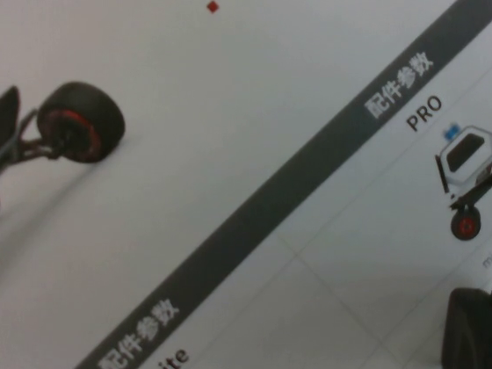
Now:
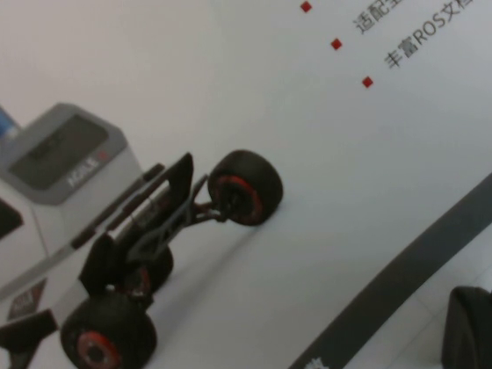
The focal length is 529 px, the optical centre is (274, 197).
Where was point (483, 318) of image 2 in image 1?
on the gripper
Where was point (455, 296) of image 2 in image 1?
on the gripper
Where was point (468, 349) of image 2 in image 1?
on the gripper
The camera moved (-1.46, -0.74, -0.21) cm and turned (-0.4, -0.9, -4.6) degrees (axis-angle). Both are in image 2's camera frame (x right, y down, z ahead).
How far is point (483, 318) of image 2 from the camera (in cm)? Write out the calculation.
In image 1: it moves with the camera, so can't triangulate
Depth: about 9.5 cm
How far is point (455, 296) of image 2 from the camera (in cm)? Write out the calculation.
In image 1: it moves with the camera, so can't triangulate
Depth: about 10.8 cm
